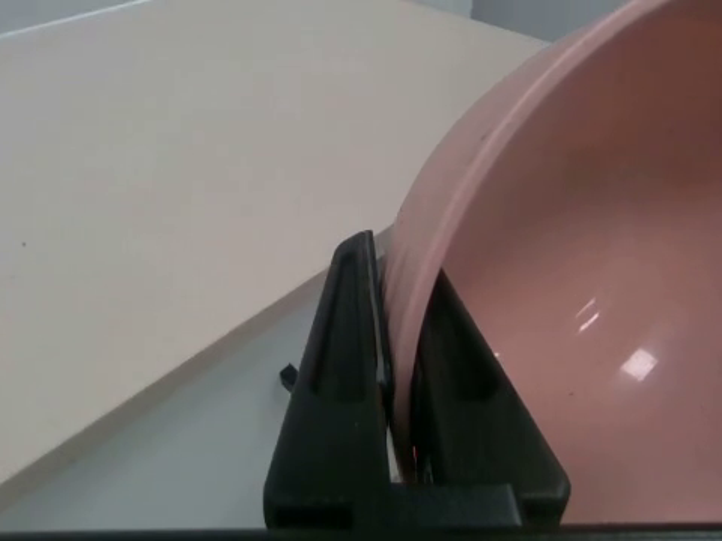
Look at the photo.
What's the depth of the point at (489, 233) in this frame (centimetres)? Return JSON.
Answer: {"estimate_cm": 13.4}
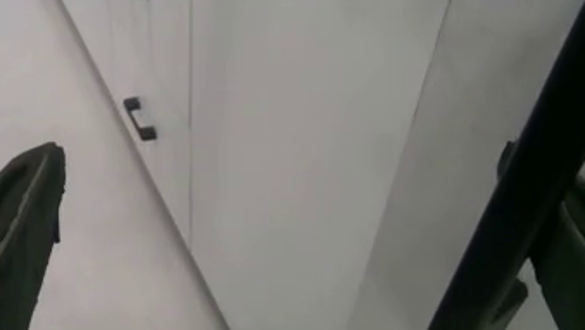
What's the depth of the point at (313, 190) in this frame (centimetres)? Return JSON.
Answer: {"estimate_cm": 39.3}
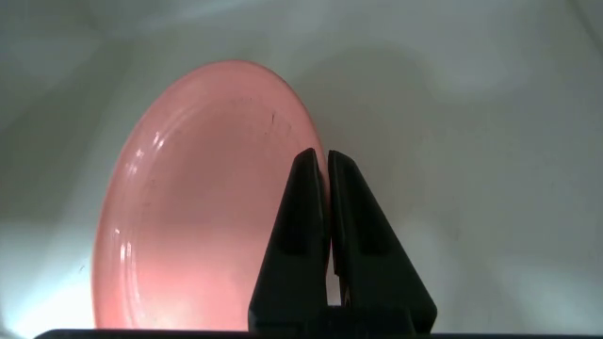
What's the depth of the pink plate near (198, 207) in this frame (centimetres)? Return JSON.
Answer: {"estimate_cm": 17.3}
